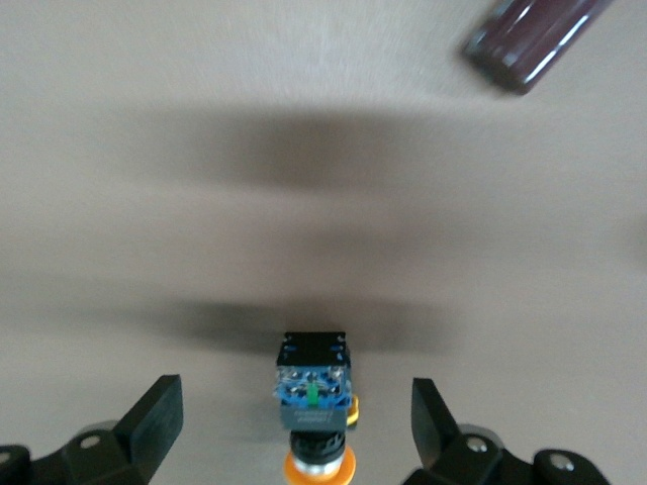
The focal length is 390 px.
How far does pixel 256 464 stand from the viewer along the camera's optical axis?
9.42 inches

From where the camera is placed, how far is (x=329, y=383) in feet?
0.596

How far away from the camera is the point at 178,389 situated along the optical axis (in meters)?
0.147

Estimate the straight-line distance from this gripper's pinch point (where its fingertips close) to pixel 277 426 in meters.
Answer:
0.082

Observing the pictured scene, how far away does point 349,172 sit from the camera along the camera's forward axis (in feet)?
0.572

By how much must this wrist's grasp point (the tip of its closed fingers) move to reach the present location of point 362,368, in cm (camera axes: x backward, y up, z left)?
(-4.8, -0.8, -3.1)

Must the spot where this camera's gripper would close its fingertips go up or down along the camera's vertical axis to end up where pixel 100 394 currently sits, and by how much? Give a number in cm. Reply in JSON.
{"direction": "down", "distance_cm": 2.7}

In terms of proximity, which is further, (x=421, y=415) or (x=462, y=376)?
(x=462, y=376)

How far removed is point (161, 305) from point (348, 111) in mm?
134

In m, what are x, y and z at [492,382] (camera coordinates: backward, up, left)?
(-0.211, -0.075, -0.091)

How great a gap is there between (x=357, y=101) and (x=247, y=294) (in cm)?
10.6

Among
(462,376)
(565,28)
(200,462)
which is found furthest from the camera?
(200,462)

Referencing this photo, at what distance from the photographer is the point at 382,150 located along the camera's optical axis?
0.171 metres

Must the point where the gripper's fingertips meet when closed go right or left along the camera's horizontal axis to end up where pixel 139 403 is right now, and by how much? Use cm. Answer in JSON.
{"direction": "left", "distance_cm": 5.0}

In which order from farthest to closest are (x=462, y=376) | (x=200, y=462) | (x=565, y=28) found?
1. (x=200, y=462)
2. (x=462, y=376)
3. (x=565, y=28)

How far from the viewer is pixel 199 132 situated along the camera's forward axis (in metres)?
0.170

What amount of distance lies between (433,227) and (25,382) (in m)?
0.242

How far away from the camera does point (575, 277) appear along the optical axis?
0.618 feet

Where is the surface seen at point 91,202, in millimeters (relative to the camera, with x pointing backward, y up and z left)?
(-183, 20, 111)

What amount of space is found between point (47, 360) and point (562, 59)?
29.3 centimetres

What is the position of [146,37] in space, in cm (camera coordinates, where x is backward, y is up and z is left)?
(-15.8, 8.4, 7.3)

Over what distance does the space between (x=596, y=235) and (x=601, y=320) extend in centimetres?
4.7

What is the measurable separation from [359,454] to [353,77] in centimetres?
20.9

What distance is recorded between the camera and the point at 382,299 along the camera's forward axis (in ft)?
0.645

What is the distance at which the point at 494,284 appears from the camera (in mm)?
191

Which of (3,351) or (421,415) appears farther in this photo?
(3,351)

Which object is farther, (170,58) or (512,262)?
(512,262)
